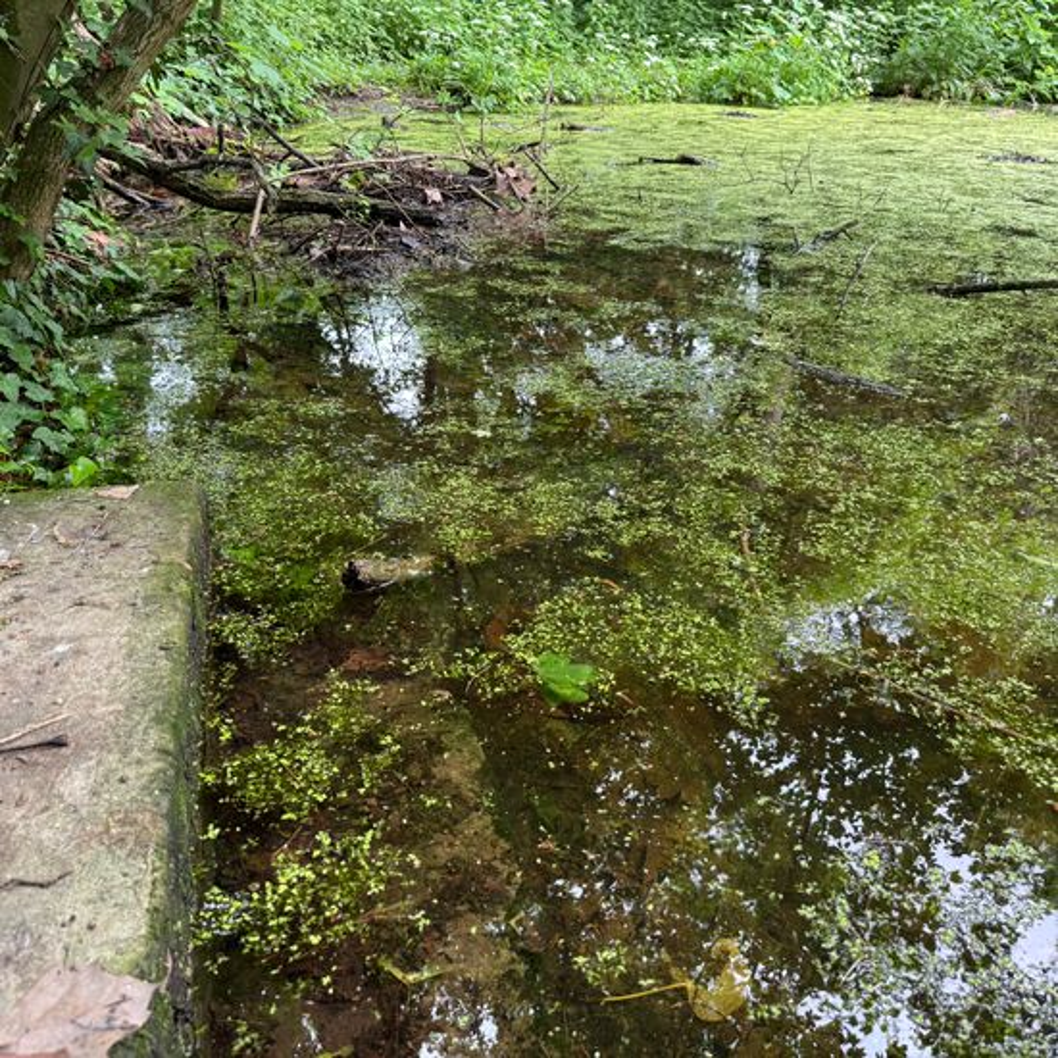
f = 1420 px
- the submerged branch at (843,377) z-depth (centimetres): 427.8
